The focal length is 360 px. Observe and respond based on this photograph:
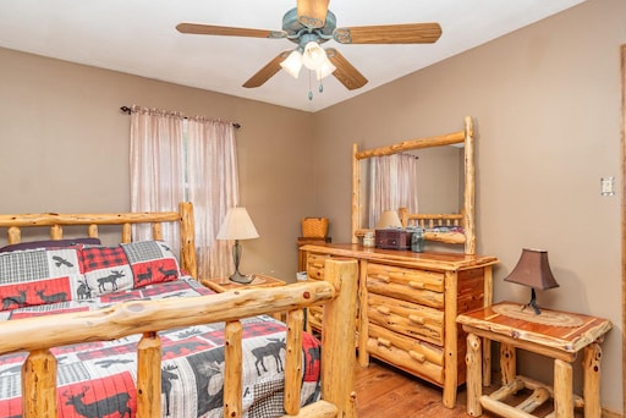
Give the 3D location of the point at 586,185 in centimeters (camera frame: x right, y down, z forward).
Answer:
(162, -14, 212)

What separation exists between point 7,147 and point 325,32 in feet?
8.29

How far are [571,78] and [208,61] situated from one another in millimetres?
2537

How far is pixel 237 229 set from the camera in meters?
3.11

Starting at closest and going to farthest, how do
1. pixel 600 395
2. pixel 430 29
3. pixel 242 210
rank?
pixel 430 29, pixel 600 395, pixel 242 210

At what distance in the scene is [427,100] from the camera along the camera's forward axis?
2997 mm

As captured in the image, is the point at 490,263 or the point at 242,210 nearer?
the point at 490,263

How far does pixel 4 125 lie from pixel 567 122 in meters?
3.85

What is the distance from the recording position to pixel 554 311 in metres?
2.19

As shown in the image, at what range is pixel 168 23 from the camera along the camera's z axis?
2.37m

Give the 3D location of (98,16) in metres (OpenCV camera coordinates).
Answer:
(-1.34, -1.20, 2.27)

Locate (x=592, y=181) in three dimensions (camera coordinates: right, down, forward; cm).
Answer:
(164, -16, 209)

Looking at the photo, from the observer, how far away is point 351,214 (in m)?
3.72

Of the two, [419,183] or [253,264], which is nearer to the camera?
[419,183]

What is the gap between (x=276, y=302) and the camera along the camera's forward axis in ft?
4.03

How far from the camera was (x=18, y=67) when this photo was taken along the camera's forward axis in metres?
2.70

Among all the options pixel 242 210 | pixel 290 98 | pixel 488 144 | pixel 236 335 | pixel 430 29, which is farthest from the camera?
pixel 290 98

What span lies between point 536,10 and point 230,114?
2.65 meters

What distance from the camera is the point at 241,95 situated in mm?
3718

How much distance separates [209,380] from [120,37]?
2434 millimetres

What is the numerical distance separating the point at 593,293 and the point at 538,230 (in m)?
0.47

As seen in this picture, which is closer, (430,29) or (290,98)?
(430,29)

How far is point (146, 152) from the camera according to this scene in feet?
10.4
